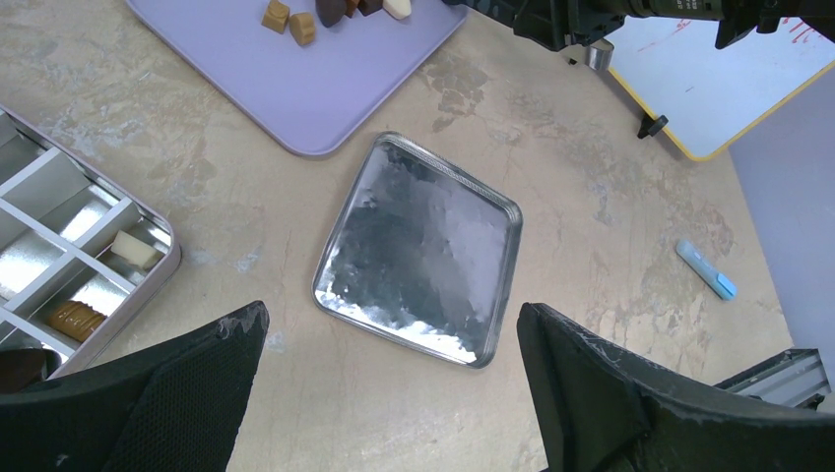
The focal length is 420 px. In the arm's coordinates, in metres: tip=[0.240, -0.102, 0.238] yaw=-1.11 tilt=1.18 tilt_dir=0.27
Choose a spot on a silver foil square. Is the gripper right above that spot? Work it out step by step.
Silver foil square: at (418, 251)
Where the gripper would land: (297, 346)
Offset right in the image ~ 0.105 m
Offset up in the image ~ 0.092 m
Image right, in the arm's axes = (cos(yaw), sin(yaw)) = (cos(-1.11), sin(-1.11)) = (0.445, -0.896)
Image up, in the arm's axes = (-sin(yaw), cos(yaw)) = (0.896, 0.445)
Move = offset right * image right + offset up * image up = 0.105 * (0.445, -0.896) + 0.092 * (0.896, 0.445) = (0.129, -0.053) m
Target = tip + move = (0.240, -0.102) + (0.129, -0.053) = (0.369, -0.155) m
Distance to move = sqrt(0.129**2 + (-0.053)**2) = 0.139 m
Lined up (within 0.02 m)? 0.139 >= 0.02, so no
